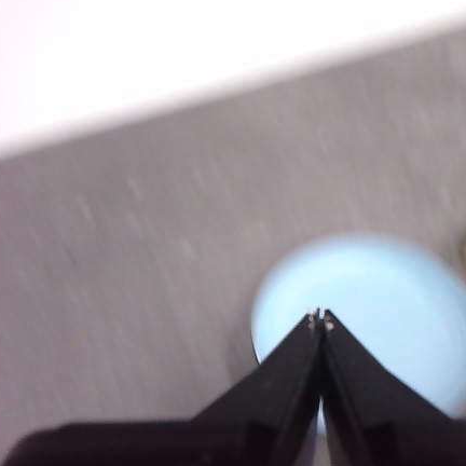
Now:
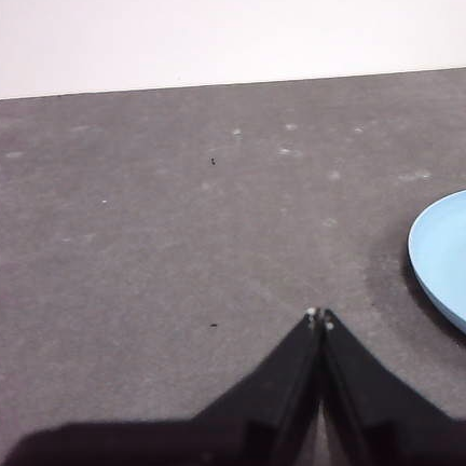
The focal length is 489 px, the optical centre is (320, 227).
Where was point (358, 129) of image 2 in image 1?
[201, 181]
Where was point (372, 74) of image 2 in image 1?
[205, 98]
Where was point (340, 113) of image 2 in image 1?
[181, 161]
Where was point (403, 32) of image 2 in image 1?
[225, 55]
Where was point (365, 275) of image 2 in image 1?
[227, 359]
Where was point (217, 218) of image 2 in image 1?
[90, 326]
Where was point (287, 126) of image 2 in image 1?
[133, 189]
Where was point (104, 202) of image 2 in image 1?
out of view
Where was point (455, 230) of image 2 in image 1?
[291, 297]
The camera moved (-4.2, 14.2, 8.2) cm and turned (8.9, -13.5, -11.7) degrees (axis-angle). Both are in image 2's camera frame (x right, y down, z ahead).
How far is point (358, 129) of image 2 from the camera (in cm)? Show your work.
In image 1: (201, 181)
Lens distortion: small
With the camera's turn undone = (201, 181) rotated by (-8.9, 13.5, 11.7) degrees = (322, 246)
Disparity in y = 246 - 129 = 117 px
Pixels from centre = 246 - 227 = 19 px
Depth = (focal length * move down - pixels from centre * move ahead) / disparity = (489 * 14.2 - 19 * 8.2) / 117 = (6943.8 - 155.8) / 117 = 6788 / 117 = 58.0 cm
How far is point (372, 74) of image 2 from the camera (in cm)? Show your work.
In image 1: (205, 98)
Lens distortion: small
With the camera's turn undone = (205, 98) rotated by (-8.9, 13.5, 11.7) degrees = (343, 170)
Disparity in y = 170 - 74 = 96 px
Pixels from centre = 170 - 227 = -57 px
Depth = (focal length * move down - pixels from centre * move ahead) / disparity = (489 * 14.2 - (-57) * 8.2) / 96 = (6943.8 - (-467.4)) / 96 = 7411.2 / 96 = 77.2 cm
